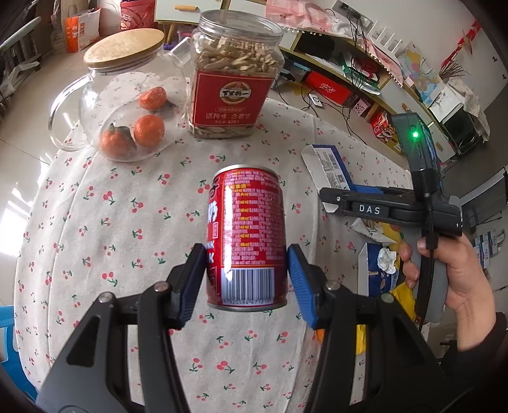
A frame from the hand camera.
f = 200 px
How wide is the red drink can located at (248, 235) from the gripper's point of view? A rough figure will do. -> Best guess: 5 cm.
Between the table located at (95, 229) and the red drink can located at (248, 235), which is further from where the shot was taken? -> the table
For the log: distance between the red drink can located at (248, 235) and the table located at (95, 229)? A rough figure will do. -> 17 cm or so.
